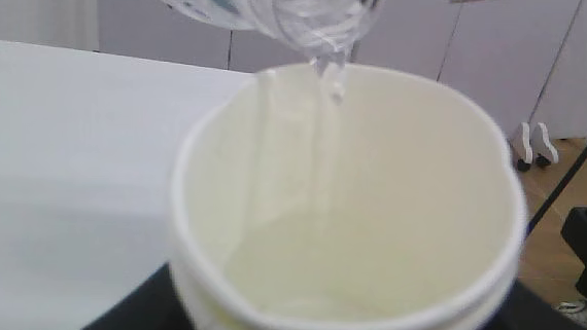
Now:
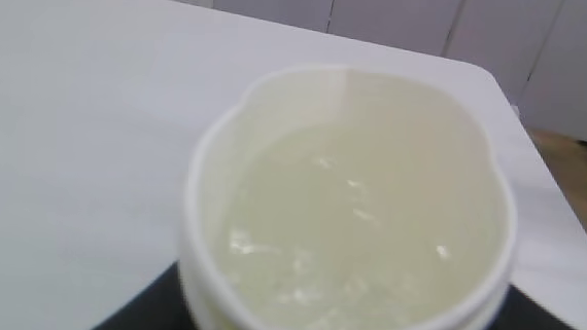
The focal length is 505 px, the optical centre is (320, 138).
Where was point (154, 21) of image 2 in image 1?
out of view
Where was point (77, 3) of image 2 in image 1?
out of view
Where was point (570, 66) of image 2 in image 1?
[476, 65]
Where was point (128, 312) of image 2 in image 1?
on the gripper
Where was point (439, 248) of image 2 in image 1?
moved
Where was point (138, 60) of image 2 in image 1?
out of view
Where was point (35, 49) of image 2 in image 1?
out of view
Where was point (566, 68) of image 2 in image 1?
[473, 68]
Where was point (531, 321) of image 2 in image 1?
on the gripper
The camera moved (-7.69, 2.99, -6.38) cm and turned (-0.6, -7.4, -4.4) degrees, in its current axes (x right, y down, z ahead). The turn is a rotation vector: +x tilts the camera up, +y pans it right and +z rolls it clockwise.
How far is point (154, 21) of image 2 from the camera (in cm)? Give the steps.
Match in image 1: out of view, so can't triangulate
Depth by eye ~ 48.8 cm
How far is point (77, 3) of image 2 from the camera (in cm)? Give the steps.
Match in image 1: out of view, so can't triangulate
Depth by eye ~ 48.6 cm
